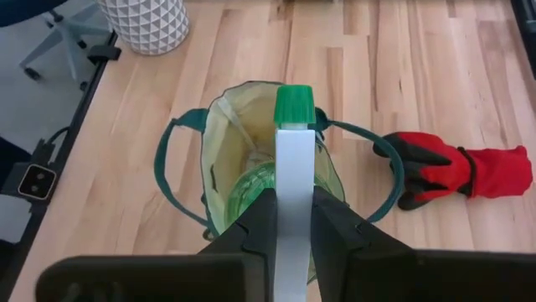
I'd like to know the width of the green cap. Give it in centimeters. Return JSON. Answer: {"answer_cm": 1.3}
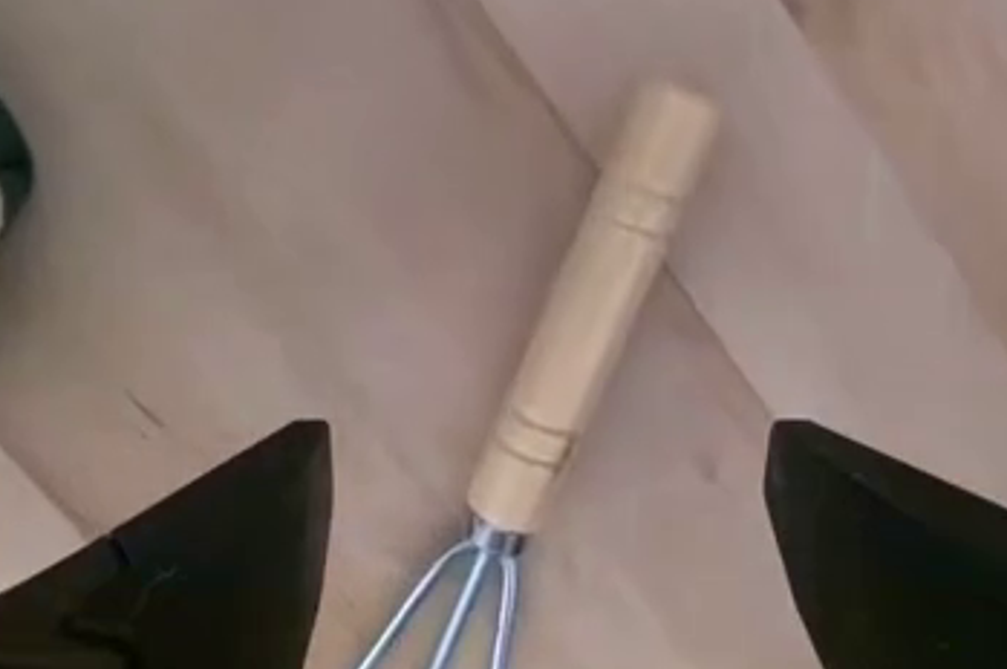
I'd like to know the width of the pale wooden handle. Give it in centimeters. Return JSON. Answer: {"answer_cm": 1.6}
